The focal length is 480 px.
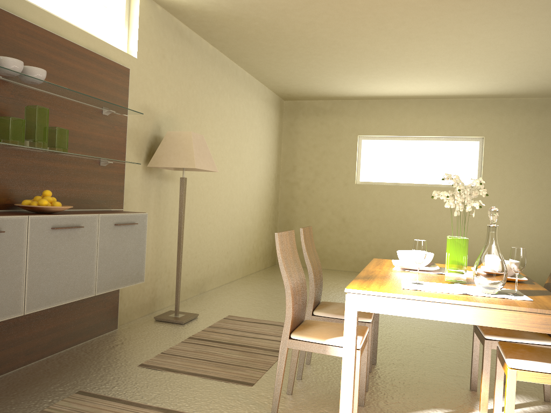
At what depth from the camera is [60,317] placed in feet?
11.4

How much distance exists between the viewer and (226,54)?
19.8ft

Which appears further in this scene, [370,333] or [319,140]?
[319,140]

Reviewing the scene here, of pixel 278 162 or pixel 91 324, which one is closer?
pixel 91 324

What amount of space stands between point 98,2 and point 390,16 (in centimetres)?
263

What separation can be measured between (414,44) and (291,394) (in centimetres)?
405

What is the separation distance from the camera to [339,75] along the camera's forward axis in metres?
6.75

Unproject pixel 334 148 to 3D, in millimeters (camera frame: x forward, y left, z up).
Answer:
(8406, -1038, 1019)

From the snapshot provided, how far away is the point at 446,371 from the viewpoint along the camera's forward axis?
3503 millimetres

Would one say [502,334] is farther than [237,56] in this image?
No

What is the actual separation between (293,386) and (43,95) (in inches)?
99.0

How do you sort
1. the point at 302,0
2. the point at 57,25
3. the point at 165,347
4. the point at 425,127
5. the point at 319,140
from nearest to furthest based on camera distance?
the point at 57,25 → the point at 165,347 → the point at 302,0 → the point at 425,127 → the point at 319,140

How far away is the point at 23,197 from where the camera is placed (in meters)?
3.09

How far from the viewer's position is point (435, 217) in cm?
791

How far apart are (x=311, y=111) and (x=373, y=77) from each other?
190 cm

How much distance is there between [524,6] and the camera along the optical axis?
417 centimetres

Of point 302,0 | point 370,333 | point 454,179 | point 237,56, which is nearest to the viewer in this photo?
point 454,179

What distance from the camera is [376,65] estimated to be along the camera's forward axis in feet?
20.3

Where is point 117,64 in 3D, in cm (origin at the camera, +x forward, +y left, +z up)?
(394, 131, 117)

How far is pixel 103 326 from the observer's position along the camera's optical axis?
395 cm

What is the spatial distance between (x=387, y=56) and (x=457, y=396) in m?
4.07

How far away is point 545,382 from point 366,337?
35.7 inches

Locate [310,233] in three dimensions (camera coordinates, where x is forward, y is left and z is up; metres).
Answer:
(3.45, -0.25, -0.20)
